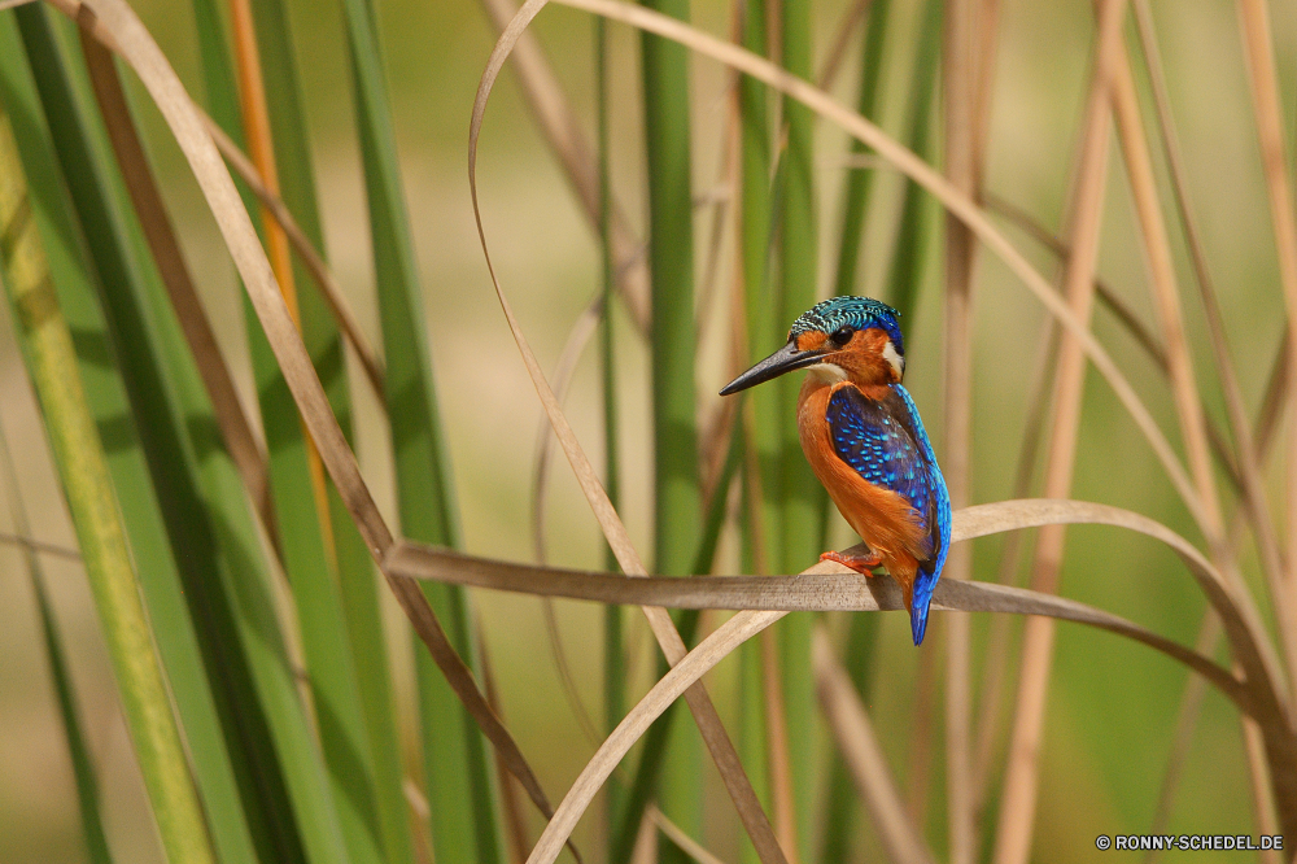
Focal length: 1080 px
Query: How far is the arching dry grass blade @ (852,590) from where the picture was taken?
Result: The camera is 33.3 cm from the arching dry grass blade @ (852,590).
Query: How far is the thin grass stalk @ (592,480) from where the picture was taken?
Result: The camera is 32.9 cm from the thin grass stalk @ (592,480).
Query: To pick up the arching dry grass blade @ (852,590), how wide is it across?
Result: It's about 1.0 cm across.
